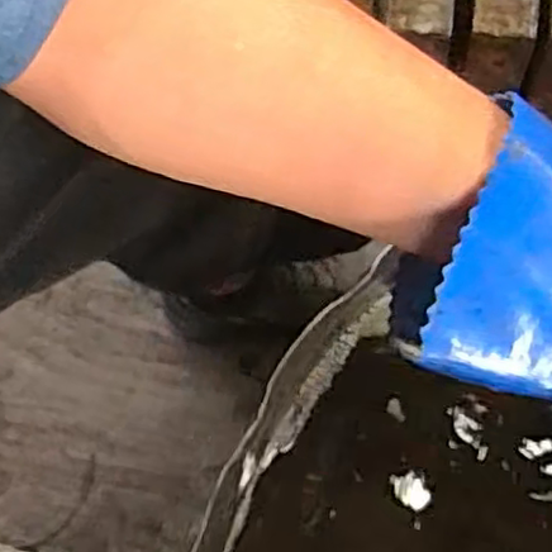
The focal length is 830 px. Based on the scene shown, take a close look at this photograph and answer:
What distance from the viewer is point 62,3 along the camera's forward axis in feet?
0.813

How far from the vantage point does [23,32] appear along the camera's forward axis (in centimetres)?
24.6

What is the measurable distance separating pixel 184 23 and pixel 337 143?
6.4 centimetres

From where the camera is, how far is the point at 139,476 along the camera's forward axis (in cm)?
80.6

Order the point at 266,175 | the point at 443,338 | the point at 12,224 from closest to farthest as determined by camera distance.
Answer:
the point at 443,338 < the point at 266,175 < the point at 12,224

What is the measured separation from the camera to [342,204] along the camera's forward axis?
0.288m

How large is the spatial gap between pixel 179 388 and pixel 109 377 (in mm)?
71

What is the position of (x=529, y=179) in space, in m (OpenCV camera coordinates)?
(0.082, -0.032, 0.265)

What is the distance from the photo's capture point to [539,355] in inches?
10.37

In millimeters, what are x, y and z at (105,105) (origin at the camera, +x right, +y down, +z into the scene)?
(-58, -58, 277)

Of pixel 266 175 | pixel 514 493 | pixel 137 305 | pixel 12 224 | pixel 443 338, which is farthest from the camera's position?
pixel 137 305

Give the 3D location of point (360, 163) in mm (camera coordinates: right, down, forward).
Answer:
(28, -38, 274)

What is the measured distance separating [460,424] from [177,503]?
1.258 feet

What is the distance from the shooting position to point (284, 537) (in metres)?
0.499

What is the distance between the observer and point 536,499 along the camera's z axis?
1.556ft

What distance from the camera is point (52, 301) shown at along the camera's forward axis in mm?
862

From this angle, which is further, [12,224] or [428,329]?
[12,224]

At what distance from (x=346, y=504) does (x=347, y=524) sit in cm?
1.0

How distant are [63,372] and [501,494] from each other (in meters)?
0.495

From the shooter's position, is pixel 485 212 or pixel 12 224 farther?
pixel 12 224

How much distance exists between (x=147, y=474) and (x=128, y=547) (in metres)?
0.062

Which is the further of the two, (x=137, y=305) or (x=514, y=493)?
(x=137, y=305)

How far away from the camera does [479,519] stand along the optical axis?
1.580 ft
